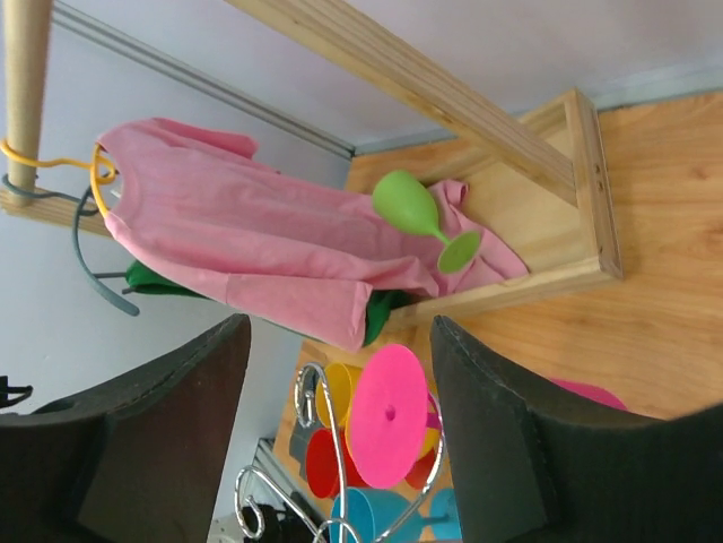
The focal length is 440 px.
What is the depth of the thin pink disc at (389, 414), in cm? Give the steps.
True size ≈ 7.5 cm
Edge pixels: (389, 346), (389, 488)
Apparent size = 488 − 346 = 142 px
Depth = focal length × true size ÷ apparent size = 440 × 7.5 ÷ 142 = 23.2 cm
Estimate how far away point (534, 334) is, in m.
0.546
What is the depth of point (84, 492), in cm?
6.0
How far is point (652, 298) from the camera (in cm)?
44.9
